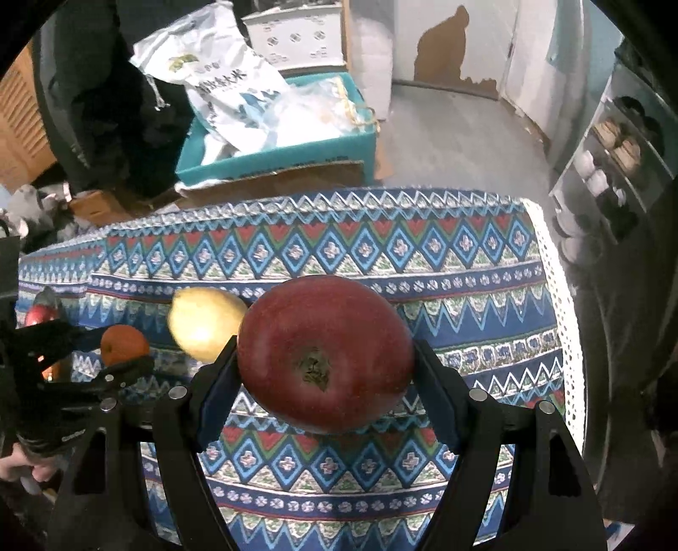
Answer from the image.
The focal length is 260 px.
distance from the spot at (188,358) to the spot at (387,380)? Answer in cm.
It's about 23 cm.
Estimate the camera's range to the spot at (168,167). Answer in cm.
Estimated at 62 cm.
Say the depth of the spot at (188,358). Answer in cm.
23 cm, roughly.
Give the depth of the spot at (387,380) relative to the camera. Answer in cm.
It's about 8 cm away.
How far is the spot at (354,449) from where the picture was taken? Answer in cm.
It's 19 cm away.
